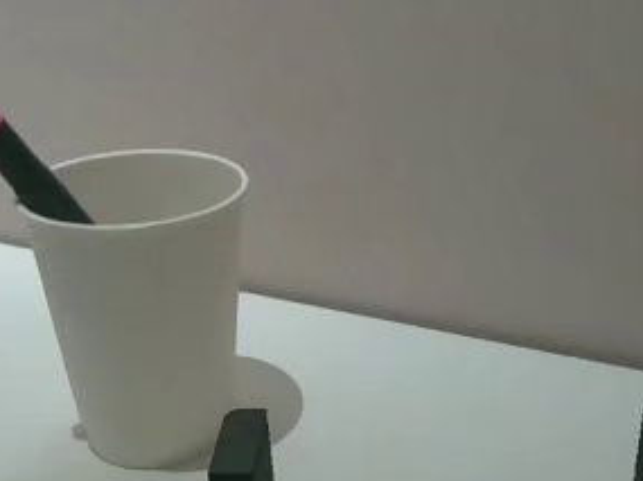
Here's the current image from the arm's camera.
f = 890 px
**Question:** the cup how wide
In cm, please.
**Answer:** 7.0

**Question:** Estimate the camera's range to the cup. In cm, please.
**Answer:** 31.6

**Question:** Report the longest visible dimension of the cup. In cm, please.
**Answer:** 13.2

